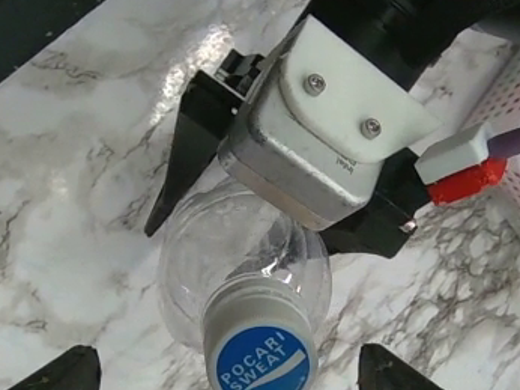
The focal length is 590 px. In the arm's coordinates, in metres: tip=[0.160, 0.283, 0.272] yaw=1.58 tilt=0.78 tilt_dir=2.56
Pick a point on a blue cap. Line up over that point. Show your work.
Blue cap: at (262, 365)
Going straight down, the gripper lands at: (226, 359)
Error right in the image ≈ 0.008 m
Error up in the image ≈ -0.002 m
Image right, in the arm's axes = (cos(yaw), sin(yaw)) = (cos(1.58), sin(1.58)) = (-0.009, 1.000)
Image up, in the arm's axes = (-sin(yaw), cos(yaw)) = (-1.000, -0.009)
Move = error right × image right + error up × image up = 0.008 × (-0.009, 1.000) + (-0.002) × (-1.000, -0.009) = (0.002, 0.008) m
Target = tip + move = (0.160, 0.283) + (0.002, 0.008) = (0.162, 0.291) m
Distance to move = √(0.002² + 0.008²) = 0.008 m
Already lined up (within 0.02 m)? 0.008 < 0.02, so yes
